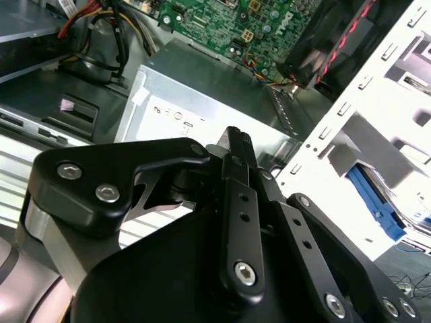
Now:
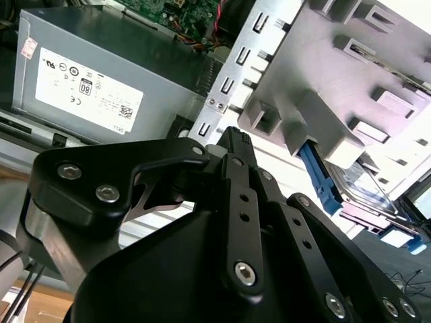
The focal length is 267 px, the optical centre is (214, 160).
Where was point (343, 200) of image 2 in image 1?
[405, 226]
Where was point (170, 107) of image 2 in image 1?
[261, 147]
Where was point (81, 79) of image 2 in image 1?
[183, 123]
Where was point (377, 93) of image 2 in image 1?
[423, 119]
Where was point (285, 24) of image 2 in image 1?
hidden
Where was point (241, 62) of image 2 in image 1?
[341, 114]
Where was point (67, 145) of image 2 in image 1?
hidden
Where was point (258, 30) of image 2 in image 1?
[362, 88]
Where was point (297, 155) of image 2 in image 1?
[346, 176]
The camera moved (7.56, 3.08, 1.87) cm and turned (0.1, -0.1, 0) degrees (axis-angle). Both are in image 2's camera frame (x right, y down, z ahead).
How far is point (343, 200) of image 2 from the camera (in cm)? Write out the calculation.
Same point in image 1: (405, 226)
Lens distortion: small
Corrected for the turn = (405, 226) rotated by (-0.1, 0.1, 0) degrees = (406, 227)
Parallax in x = 406 - 343 = 63 px
Pixels from centre = 406 - 214 = 192 px
Depth = (focal length · move right - pixels from centre · move ahead) / parallax = (267 · 7.56 - 192 · 1.87) / 63 = (2018.52 - 359.04) / 63 = 1659.48 / 63 = 26.3 cm
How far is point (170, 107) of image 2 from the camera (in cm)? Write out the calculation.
Same point in image 1: (261, 147)
Lens distortion: small
Corrected for the turn = (261, 147) rotated by (-0.1, 0.1, 0) degrees = (261, 147)
Parallax in x = 261 - 170 = 91 px
Pixels from centre = 261 - 214 = 47 px
Depth = (focal length · move right - pixels from centre · move ahead) / parallax = (267 · 7.56 - 47 · 1.87) / 91 = (2018.52 - 87.89) / 91 = 1930.63 / 91 = 21.2 cm
